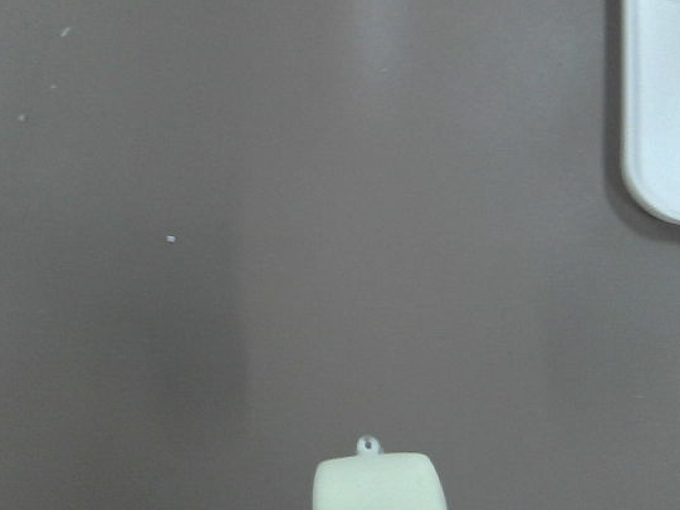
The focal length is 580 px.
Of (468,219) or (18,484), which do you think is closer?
(18,484)

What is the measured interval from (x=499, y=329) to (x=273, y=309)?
11.8cm

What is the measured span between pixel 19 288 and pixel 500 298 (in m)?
0.249

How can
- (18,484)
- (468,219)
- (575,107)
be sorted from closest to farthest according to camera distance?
(18,484)
(468,219)
(575,107)

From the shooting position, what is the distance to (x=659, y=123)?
34.2 centimetres

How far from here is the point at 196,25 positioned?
34.8 centimetres

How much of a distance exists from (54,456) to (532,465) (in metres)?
0.231

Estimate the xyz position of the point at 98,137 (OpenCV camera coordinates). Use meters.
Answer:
(-0.133, -0.065, 0.325)

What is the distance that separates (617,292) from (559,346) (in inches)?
1.80

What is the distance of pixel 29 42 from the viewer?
34.1 cm

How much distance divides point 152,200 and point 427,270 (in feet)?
0.499

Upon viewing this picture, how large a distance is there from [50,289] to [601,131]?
315 mm

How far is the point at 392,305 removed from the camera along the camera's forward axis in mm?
304

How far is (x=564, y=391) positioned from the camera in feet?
0.971

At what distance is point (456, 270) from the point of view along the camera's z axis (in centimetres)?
31.2

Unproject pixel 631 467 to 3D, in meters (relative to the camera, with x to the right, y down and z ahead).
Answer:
(0.145, 0.106, 0.287)

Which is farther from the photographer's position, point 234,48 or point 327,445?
point 234,48

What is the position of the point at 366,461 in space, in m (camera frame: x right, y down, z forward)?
(0.007, 0.053, 0.149)

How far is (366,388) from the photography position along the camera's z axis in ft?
0.956

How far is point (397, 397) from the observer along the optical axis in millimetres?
291

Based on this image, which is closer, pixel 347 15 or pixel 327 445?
pixel 327 445

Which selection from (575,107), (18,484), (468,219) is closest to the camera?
(18,484)

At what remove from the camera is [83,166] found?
319mm
